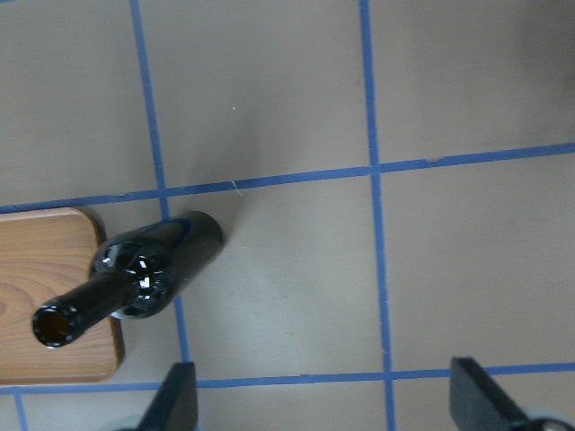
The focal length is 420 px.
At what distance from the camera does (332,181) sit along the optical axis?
46.9 cm

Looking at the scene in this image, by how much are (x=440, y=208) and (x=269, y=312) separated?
0.764ft

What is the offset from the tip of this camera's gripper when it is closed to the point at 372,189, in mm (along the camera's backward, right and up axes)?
(-307, 79, 86)

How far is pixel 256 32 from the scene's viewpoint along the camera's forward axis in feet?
1.475

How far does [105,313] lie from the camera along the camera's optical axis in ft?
0.922

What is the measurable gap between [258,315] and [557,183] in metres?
0.369

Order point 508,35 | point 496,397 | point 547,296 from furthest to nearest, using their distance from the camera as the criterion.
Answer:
point 547,296 → point 508,35 → point 496,397

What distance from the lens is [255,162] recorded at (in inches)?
18.56

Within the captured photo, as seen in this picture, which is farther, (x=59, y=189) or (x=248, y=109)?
(x=59, y=189)

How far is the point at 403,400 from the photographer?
0.502 meters

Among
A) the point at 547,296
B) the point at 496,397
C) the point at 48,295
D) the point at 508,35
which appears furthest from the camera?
the point at 48,295

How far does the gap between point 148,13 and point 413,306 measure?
1.459 feet

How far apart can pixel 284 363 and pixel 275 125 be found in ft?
0.933

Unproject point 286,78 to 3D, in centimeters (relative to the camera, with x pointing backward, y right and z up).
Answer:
(-45.5, -0.7, 14.7)

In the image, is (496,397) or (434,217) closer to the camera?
(496,397)

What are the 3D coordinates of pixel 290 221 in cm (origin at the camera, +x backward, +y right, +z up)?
(-47.9, -0.2, -1.0)

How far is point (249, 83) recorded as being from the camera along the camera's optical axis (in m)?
0.458

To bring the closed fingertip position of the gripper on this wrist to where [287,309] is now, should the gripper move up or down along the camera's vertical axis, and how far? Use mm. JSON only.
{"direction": "down", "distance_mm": 55}

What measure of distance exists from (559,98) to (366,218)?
24.0 cm

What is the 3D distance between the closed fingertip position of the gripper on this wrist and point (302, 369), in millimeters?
369

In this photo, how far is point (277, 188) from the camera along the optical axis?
474 mm

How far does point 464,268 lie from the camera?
47.4cm

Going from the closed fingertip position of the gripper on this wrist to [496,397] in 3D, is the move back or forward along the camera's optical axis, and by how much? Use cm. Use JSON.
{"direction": "back", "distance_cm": 4.2}

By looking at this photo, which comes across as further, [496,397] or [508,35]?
[508,35]

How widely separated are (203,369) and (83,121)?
329 millimetres

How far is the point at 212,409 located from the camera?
52.1 centimetres

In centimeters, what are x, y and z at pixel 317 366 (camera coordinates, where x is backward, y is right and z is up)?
(-50.3, 3.0, -18.7)
